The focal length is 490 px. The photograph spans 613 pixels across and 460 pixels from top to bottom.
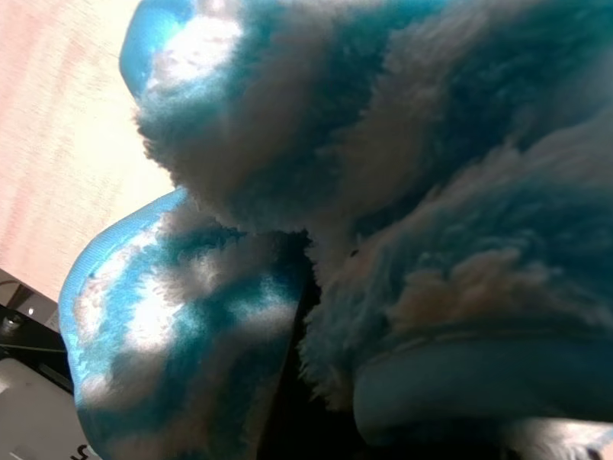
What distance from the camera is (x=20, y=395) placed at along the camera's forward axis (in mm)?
272

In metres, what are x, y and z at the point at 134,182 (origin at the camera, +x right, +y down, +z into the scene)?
(-0.050, -0.014, 0.149)

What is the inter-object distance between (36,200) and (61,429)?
174 millimetres

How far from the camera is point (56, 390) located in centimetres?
28.7

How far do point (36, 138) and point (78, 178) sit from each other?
0.02 metres

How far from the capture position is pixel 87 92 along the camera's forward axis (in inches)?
5.75

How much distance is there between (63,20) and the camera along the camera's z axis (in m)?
0.14

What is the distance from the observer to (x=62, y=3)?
142 mm

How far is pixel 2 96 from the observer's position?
0.490 feet

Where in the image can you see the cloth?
(435, 185)

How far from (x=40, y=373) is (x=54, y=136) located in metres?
0.19

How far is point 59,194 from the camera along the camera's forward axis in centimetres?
15.3

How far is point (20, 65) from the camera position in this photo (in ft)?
0.48

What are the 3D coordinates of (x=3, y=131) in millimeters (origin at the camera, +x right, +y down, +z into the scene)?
(-89, -29, 151)
